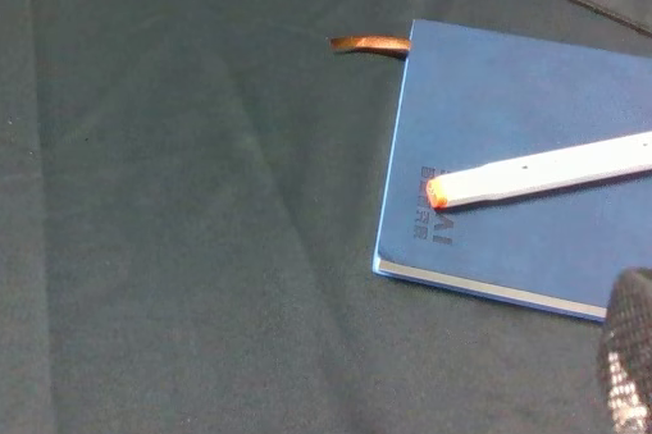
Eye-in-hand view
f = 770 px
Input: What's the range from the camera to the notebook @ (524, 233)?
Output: 14.4 in
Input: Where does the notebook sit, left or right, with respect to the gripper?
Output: right
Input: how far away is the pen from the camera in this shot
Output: 14.6 in
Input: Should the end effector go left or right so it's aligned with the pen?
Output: right
